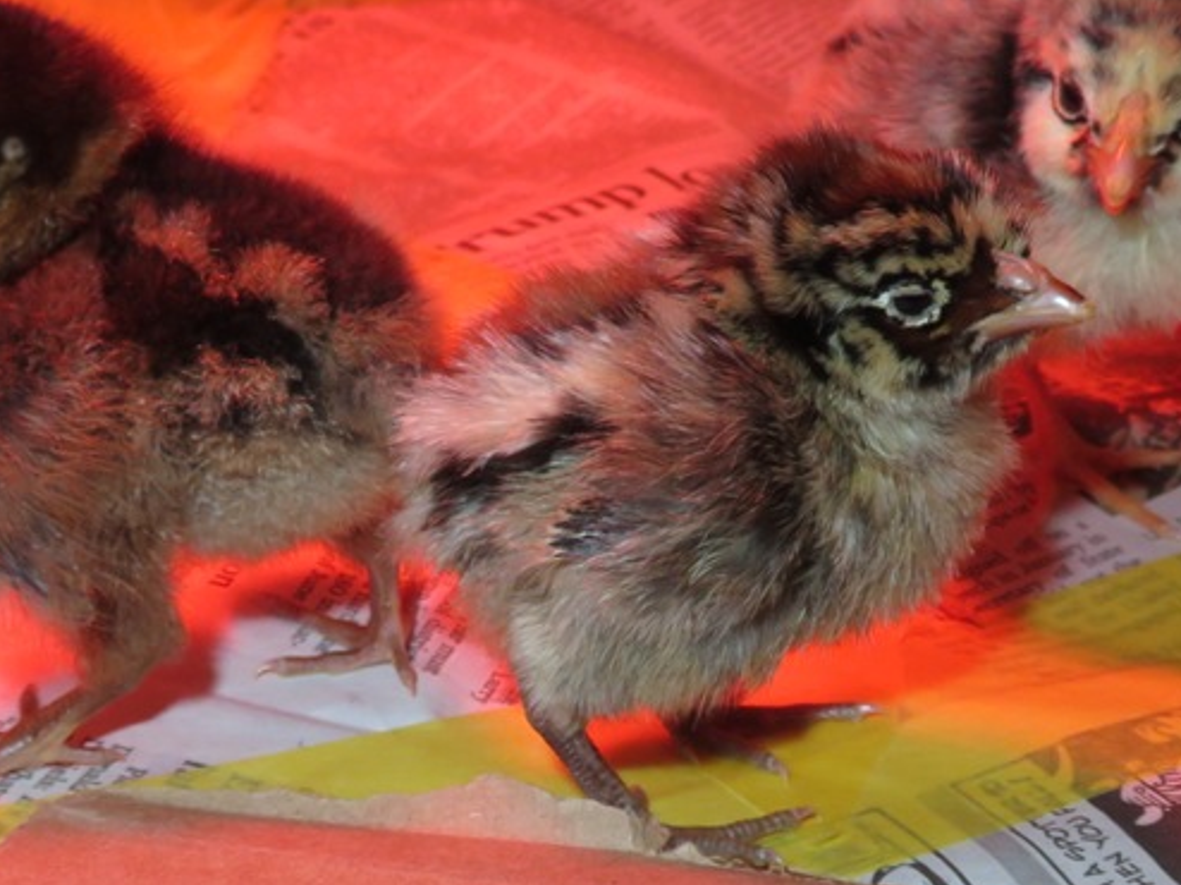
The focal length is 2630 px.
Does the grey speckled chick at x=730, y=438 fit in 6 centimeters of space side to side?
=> yes
